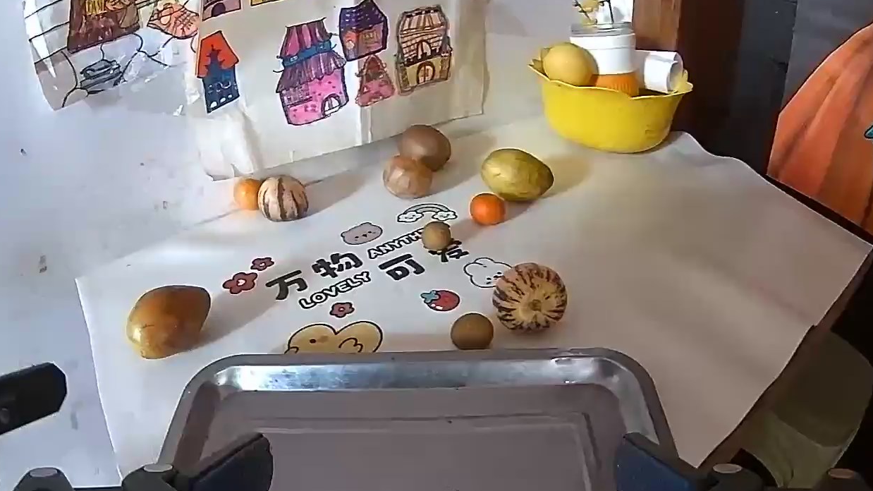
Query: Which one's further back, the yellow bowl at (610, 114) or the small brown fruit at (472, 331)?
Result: The yellow bowl.
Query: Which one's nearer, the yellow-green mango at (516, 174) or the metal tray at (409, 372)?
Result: The metal tray.
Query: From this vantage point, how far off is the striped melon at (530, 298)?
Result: ~366 mm.
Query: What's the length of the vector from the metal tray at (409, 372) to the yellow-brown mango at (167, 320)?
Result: ~185 mm.
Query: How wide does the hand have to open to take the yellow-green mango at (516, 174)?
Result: ~70 mm.
